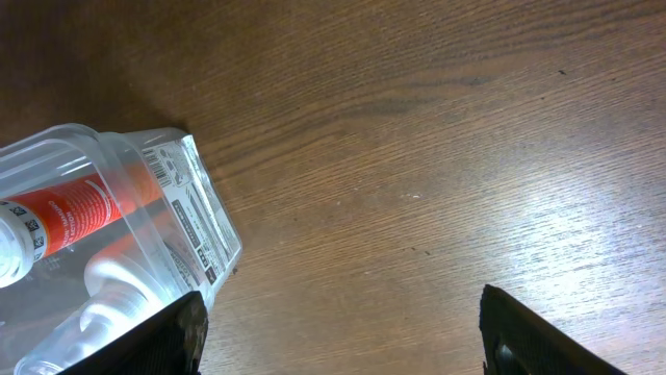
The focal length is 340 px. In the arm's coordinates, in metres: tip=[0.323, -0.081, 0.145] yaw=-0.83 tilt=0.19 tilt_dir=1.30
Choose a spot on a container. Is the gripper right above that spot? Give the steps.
Container: pixel (178, 198)
Spot straight below the gripper: (352, 177)
Gap right in the picture ≈ -0.102 m
Gap up in the picture ≈ -0.003 m
Picture right, in the arm's axes = (cos(yaw), sin(yaw)) = (cos(-0.83), sin(-0.83)) = (0.675, -0.738)
Picture up, in the arm's axes = (-sin(yaw), cos(yaw)) = (0.738, 0.675)
Move = gap right × picture right + gap up × picture up = -0.102 × (0.675, -0.738) + (-0.003) × (0.738, 0.675) = (-0.071, 0.073) m
New position = tip + move = (0.323, -0.081) + (-0.071, 0.073) = (0.252, -0.008) m
Length of the move = √((-0.071)² + 0.073²) = 0.102 m
Lined up (within 0.02 m)? 0.102 ≥ 0.02, so no
